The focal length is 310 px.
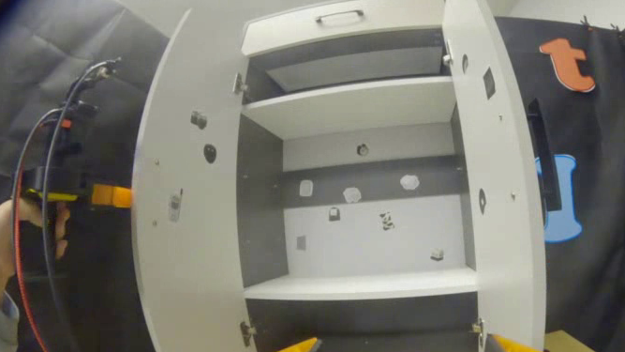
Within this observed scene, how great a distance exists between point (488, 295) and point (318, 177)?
0.587 meters

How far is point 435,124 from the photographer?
29.87 inches

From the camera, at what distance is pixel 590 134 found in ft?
2.119

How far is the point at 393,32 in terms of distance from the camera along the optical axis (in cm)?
57.4

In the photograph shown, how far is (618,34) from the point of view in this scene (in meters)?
0.631

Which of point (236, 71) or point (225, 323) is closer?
point (225, 323)

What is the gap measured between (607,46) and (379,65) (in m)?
0.992

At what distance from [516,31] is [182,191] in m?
1.174

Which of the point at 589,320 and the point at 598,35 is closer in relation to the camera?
the point at 589,320

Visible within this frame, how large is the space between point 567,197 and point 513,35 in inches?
27.48

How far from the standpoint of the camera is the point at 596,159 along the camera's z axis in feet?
2.056

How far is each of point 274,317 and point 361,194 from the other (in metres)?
0.425

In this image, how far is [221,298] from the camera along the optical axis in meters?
0.498

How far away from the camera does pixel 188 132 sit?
490mm

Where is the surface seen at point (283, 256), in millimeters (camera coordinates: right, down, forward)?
(-88, 246, 803)

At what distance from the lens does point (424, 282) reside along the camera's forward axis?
491 millimetres

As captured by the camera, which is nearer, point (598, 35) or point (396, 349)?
point (396, 349)

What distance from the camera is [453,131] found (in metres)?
0.705

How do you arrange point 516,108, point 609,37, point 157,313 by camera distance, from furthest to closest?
point 609,37, point 157,313, point 516,108

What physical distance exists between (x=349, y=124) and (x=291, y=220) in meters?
0.339

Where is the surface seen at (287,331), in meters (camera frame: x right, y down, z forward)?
(-0.092, 0.446, 0.686)

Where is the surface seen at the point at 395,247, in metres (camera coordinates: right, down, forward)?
(0.213, 0.210, 0.734)

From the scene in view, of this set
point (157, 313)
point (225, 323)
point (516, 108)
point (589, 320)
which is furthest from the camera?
point (589, 320)
